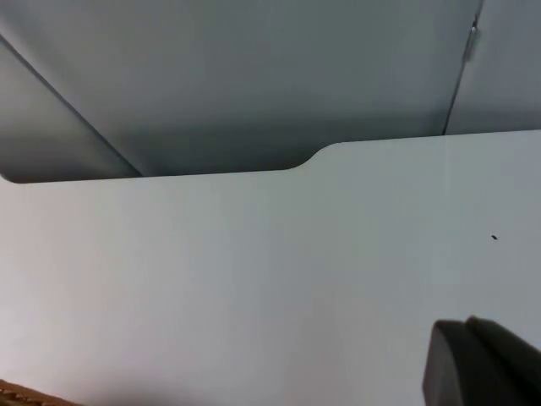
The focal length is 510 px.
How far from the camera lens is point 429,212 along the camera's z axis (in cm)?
53.1

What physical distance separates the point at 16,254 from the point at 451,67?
1.679 feet

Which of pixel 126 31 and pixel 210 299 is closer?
pixel 126 31

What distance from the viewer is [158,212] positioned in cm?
58.8

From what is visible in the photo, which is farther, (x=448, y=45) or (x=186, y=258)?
(x=186, y=258)

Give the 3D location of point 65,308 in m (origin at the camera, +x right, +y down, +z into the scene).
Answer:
(-0.223, 0.099, 0.568)

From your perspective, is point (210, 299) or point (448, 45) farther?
point (210, 299)

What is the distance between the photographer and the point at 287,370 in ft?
1.653

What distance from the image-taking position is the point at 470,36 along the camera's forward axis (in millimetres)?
448

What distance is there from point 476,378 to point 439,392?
0.021 m

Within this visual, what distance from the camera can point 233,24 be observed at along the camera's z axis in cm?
44.1

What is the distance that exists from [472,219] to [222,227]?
0.259 m

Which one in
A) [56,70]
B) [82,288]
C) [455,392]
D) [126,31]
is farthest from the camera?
[82,288]

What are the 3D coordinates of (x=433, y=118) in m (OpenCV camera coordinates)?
(0.181, -0.109, 0.573)

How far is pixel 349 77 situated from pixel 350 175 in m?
0.107

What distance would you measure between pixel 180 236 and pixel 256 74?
19.5 cm

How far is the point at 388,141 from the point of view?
1.858 feet

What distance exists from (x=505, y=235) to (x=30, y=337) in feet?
1.656

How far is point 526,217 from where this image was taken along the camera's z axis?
512mm

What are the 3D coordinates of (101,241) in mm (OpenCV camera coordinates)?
(-191, 27, 588)

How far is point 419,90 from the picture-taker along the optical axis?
52.3cm

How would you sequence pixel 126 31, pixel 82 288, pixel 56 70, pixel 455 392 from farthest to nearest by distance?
pixel 82 288 → pixel 56 70 → pixel 126 31 → pixel 455 392

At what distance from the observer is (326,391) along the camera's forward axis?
0.491m
